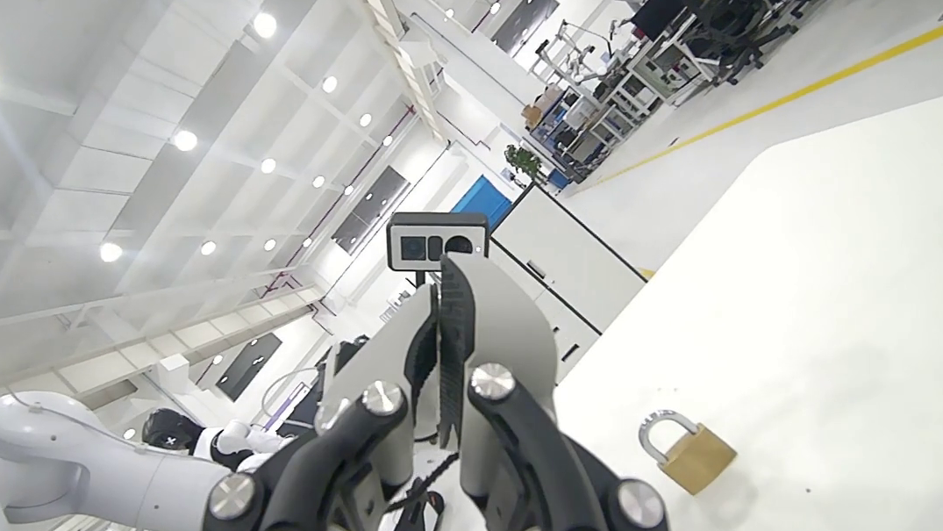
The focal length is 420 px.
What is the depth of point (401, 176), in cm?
699.5
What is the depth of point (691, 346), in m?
0.41
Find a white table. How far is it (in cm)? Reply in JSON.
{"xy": [818, 264], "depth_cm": 32.8}
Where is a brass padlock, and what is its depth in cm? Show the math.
Location: (694, 454)
Edge pixels: (662, 471), (702, 424)
Apparent size = √((702 − 662)² + (471 − 424)²) = 62 px
Actual size ≈ 4.3 cm
Depth = focal length × actual size / apparent size = 420 × 4.3 / 62 = 29.1 cm
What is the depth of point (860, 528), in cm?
18.3
